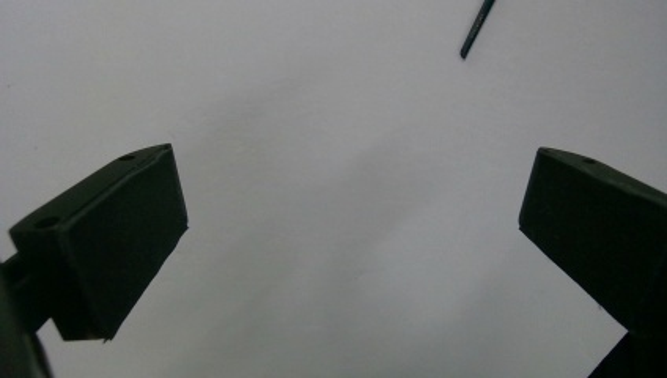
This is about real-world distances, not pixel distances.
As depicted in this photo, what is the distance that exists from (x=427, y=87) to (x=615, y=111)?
126 millimetres

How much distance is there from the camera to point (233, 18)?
0.231 metres

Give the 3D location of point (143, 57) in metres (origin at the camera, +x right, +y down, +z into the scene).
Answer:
(-0.120, -0.083, 0.214)

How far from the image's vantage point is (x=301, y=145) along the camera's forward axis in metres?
0.198

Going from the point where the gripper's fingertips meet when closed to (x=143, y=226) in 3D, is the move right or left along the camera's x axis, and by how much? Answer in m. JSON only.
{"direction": "left", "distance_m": 0.046}

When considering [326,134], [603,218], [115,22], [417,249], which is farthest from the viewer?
[115,22]

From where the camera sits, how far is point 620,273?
0.217 ft

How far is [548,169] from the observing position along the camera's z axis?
0.083 meters

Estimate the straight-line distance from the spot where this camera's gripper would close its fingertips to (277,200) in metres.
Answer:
0.085

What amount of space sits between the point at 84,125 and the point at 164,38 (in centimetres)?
7.5

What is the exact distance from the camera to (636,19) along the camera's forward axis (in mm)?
254

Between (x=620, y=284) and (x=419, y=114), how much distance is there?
0.522ft

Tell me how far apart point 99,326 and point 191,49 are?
20.2cm

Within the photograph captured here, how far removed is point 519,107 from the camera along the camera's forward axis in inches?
8.60

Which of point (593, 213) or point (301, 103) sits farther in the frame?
point (301, 103)

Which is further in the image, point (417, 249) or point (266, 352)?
point (417, 249)

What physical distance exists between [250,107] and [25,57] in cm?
14.2

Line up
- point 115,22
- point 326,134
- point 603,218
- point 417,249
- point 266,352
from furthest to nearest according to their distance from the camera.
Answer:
1. point 115,22
2. point 326,134
3. point 417,249
4. point 266,352
5. point 603,218

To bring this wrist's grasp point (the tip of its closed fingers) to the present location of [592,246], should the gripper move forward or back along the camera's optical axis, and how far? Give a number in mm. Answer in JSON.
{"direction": "back", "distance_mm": 36}

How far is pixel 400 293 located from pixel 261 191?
9.0cm

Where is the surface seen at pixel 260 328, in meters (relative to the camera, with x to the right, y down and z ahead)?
(-0.035, 0.065, 0.160)

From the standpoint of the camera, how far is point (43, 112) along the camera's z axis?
195 mm

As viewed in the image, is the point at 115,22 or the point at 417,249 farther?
the point at 115,22

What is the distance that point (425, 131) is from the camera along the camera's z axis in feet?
0.680

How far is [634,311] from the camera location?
0.064 m

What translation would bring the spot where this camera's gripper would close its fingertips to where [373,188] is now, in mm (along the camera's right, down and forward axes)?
(18, 4, 83)

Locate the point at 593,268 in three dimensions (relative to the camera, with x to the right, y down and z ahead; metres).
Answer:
(0.055, 0.017, 0.072)
